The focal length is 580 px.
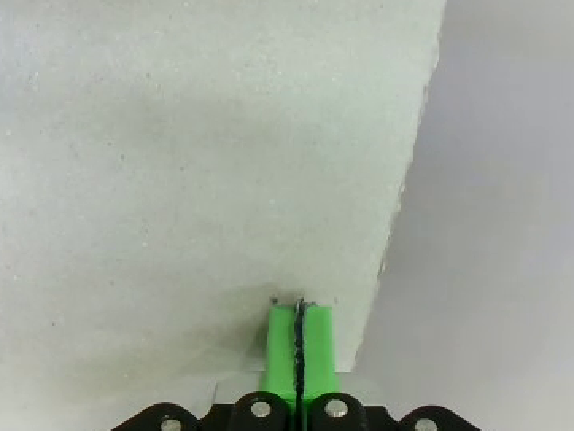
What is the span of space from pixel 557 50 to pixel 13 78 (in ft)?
0.690

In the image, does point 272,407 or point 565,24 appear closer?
point 272,407

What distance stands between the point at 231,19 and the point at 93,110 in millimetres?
35

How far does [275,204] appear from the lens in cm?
13.1

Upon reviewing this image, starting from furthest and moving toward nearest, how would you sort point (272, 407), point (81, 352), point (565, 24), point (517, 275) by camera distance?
point (517, 275), point (565, 24), point (81, 352), point (272, 407)

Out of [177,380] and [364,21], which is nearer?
[364,21]

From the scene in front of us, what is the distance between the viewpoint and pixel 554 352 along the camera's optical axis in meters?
0.263

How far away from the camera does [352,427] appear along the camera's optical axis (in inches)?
3.93

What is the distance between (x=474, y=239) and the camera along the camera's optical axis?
0.243 m

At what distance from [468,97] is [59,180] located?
0.167 metres

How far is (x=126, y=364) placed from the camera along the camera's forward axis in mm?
139

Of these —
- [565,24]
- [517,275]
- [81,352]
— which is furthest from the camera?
[517,275]

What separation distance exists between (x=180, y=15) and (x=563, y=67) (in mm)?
181

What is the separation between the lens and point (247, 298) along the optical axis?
13.8 centimetres

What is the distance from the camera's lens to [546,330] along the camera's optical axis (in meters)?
0.259

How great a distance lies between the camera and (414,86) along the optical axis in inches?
4.98

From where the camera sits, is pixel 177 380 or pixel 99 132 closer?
pixel 99 132

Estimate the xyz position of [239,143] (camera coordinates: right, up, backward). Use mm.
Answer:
(-10, 16, -126)

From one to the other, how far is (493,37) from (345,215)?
0.132m

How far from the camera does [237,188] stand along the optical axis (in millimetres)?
129

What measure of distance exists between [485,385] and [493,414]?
0.066ft

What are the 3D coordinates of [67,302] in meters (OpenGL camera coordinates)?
(-0.052, -0.021, -0.131)

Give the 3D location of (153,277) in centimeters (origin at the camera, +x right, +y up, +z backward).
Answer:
(-3.1, -1.5, -13.3)
